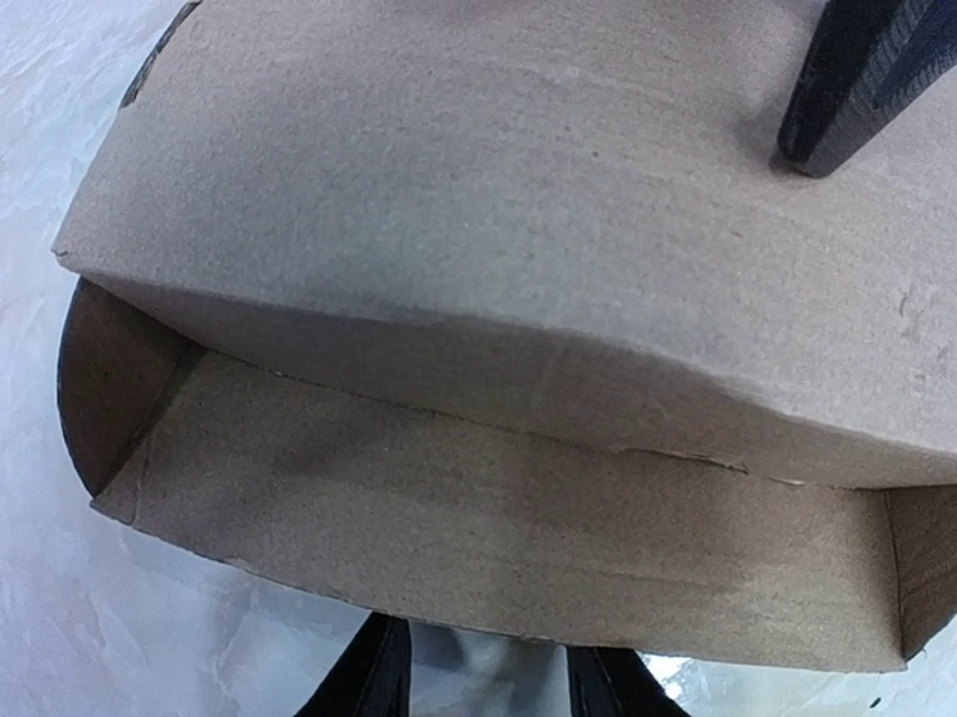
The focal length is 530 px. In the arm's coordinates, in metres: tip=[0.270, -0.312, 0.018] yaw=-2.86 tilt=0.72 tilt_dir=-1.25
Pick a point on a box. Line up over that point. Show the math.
Box: pixel (464, 327)
Going straight down, the gripper lands at: (486, 620)
Offset right in the image ≈ 0.000 m
Offset up in the image ≈ 0.044 m
Image right, in the arm's axes = (cos(yaw), sin(yaw)) = (cos(-2.86), sin(-2.86)) = (-0.961, -0.278)
Image up, in the arm's axes = (-sin(yaw), cos(yaw)) = (0.278, -0.961)
Move = offset right * image right + offset up * image up = 0.000 * (-0.961, -0.278) + 0.044 * (0.278, -0.961) = (0.012, -0.042) m
New position = tip + move = (0.270, -0.312) + (0.012, -0.042) = (0.282, -0.354) m
Distance to move = sqrt(0.012^2 + (-0.042)^2) = 0.044 m
Already lined up (within 0.02 m)? 0.044 >= 0.02, so no
